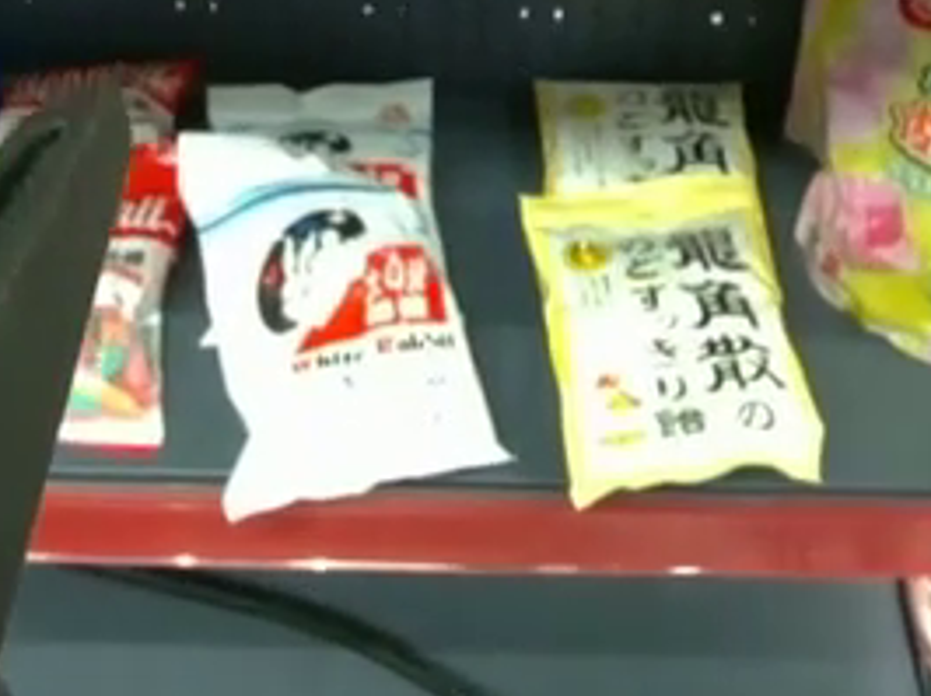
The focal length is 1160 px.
Query: how wide the yellow bag @ x=684, y=389 is? Answer in cm.
Result: around 11.4 cm
